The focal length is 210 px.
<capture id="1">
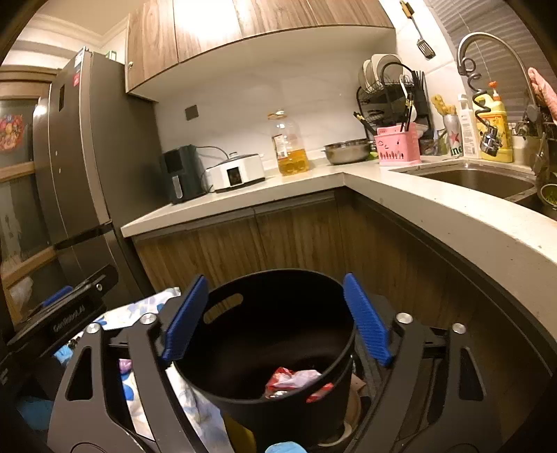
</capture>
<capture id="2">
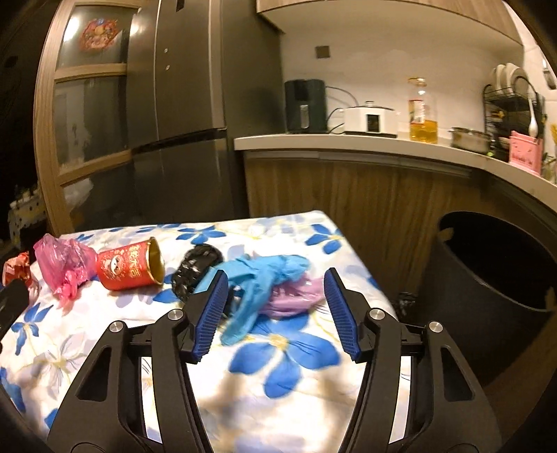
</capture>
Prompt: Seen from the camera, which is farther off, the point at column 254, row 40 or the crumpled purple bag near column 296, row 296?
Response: point at column 254, row 40

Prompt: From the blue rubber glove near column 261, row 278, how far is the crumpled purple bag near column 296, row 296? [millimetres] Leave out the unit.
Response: 44

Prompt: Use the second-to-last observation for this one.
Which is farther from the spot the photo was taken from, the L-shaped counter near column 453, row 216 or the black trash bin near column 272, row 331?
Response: black trash bin

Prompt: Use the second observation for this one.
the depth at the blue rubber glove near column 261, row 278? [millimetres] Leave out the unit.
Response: 182

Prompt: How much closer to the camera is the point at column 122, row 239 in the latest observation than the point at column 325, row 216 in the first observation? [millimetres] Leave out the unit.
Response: 391

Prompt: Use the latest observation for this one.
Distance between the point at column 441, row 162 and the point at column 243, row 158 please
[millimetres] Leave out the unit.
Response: 783

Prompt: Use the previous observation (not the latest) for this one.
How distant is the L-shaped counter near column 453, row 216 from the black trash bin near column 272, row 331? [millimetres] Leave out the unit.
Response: 324

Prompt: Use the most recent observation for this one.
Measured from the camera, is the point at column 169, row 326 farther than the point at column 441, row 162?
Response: no

